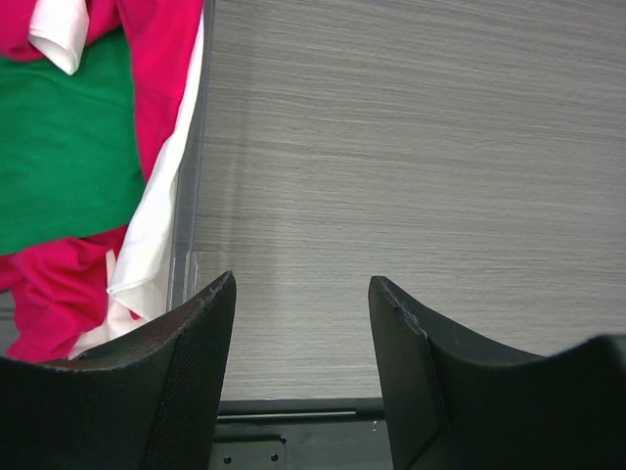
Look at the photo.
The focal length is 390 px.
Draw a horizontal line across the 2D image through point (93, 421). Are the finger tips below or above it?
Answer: Above.
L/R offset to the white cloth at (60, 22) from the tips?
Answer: Left: 15.8 centimetres.
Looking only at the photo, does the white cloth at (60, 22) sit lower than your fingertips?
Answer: No.
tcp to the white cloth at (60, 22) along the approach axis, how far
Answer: 18.2 centimetres.
